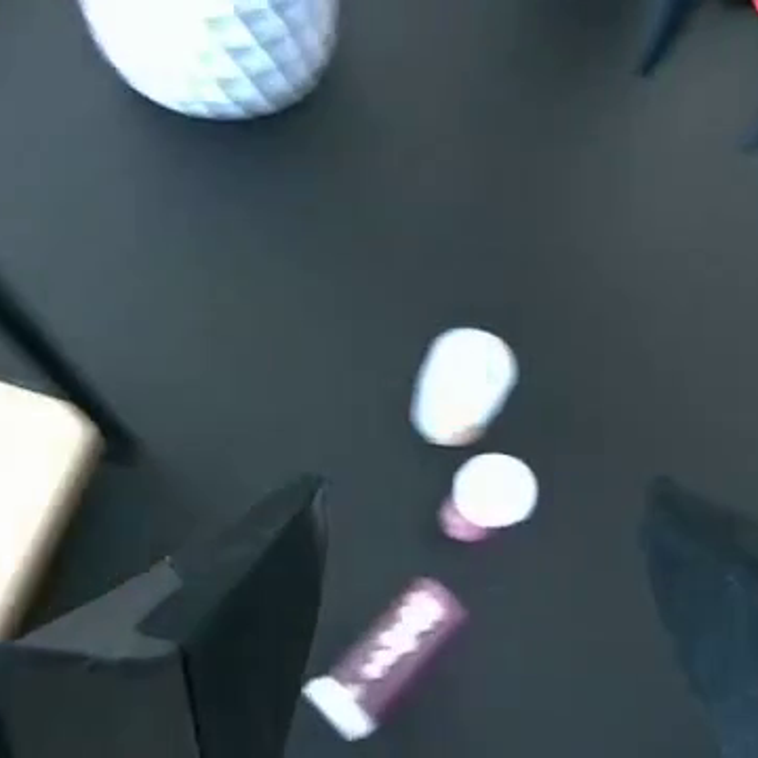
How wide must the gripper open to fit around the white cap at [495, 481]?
1.2 inches
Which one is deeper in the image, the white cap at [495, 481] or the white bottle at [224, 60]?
the white bottle
